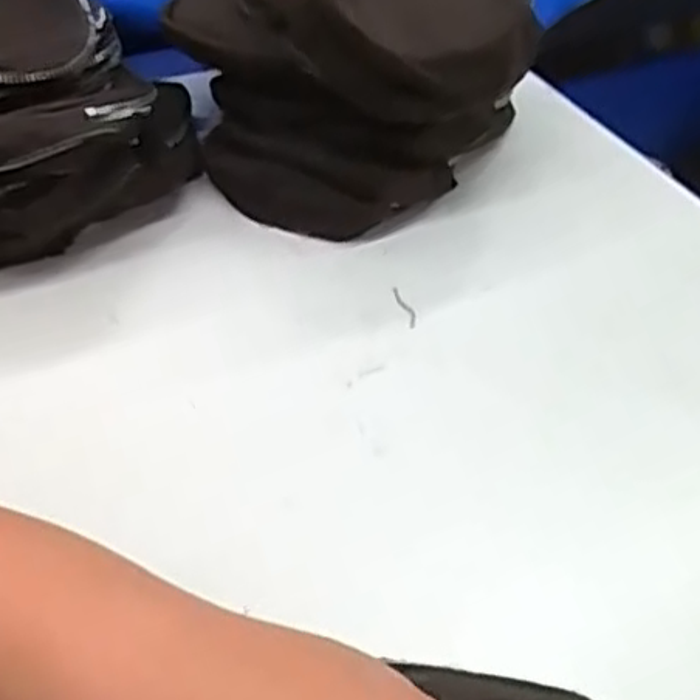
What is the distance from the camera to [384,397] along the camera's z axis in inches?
16.02

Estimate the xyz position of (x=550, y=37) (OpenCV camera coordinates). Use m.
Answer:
(0.195, -0.304, 0.864)

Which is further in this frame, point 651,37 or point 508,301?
point 651,37

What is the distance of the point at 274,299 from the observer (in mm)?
428

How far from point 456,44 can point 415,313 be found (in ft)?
0.494

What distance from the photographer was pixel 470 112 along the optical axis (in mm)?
486

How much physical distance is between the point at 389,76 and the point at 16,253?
0.206 metres

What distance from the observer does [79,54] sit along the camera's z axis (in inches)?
17.24

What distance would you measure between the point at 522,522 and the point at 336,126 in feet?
0.743

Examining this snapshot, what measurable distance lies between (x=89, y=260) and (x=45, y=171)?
0.058 m

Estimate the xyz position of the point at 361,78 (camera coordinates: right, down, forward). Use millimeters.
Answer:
(6, -140, 453)

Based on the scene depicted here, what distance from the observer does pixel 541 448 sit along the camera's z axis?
42.9 centimetres

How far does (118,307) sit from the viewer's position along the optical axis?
0.413m

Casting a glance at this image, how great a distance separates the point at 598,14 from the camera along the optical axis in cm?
85.6

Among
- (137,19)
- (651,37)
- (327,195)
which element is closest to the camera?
(327,195)

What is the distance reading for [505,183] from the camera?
52.5 centimetres

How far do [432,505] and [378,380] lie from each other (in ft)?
0.200

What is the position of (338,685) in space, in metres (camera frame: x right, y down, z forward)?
(-0.003, 0.081, 0.223)

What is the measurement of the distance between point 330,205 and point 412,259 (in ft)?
0.172

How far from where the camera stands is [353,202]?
47.0cm

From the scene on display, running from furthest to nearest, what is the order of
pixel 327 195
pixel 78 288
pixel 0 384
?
1. pixel 327 195
2. pixel 78 288
3. pixel 0 384

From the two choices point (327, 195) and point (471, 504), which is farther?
point (327, 195)
